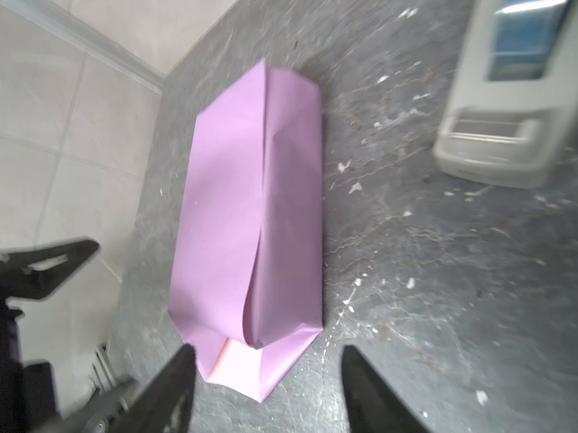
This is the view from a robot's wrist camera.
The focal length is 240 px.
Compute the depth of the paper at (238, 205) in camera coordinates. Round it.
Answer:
18 cm
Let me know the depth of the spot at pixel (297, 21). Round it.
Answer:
31 cm
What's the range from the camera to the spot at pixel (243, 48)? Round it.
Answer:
39 cm
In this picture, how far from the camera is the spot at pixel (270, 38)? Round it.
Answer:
34 cm
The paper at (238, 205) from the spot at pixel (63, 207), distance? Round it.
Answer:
64 cm
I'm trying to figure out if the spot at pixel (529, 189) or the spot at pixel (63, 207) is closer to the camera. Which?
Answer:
the spot at pixel (529, 189)
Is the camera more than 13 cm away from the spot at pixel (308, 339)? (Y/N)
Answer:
Y
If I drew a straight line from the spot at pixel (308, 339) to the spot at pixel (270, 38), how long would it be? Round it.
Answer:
36 cm
